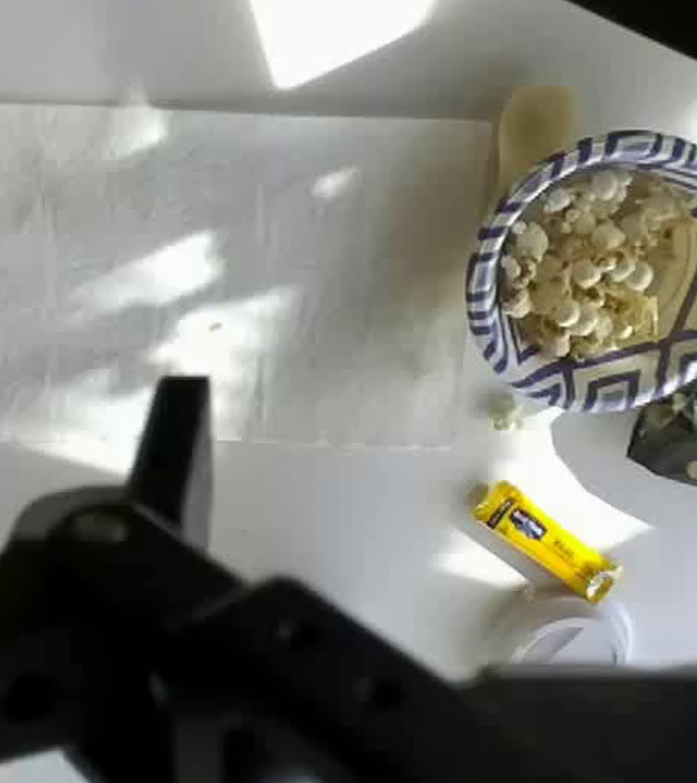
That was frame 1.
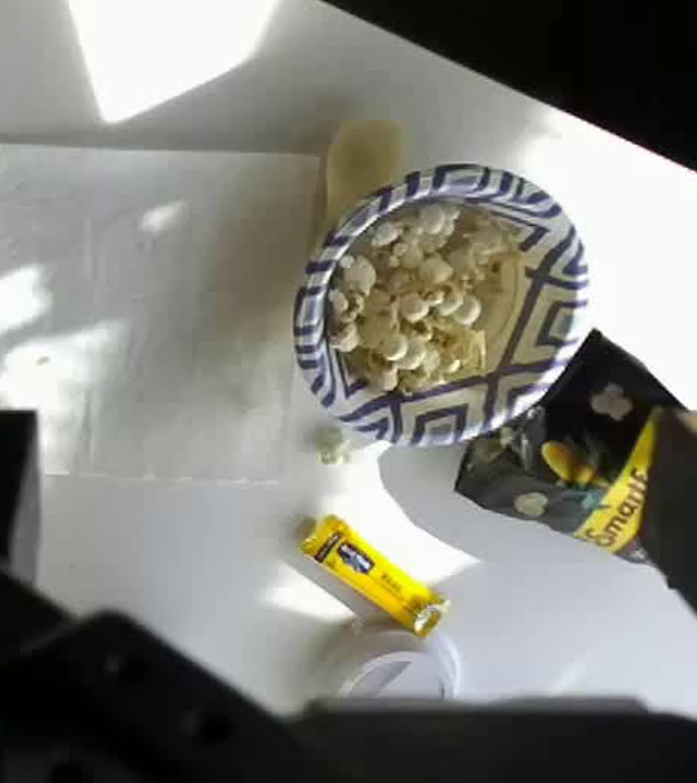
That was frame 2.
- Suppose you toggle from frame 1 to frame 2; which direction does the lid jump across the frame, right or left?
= left
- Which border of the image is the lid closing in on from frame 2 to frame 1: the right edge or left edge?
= right edge
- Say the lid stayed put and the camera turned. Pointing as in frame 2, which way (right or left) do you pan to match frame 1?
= left
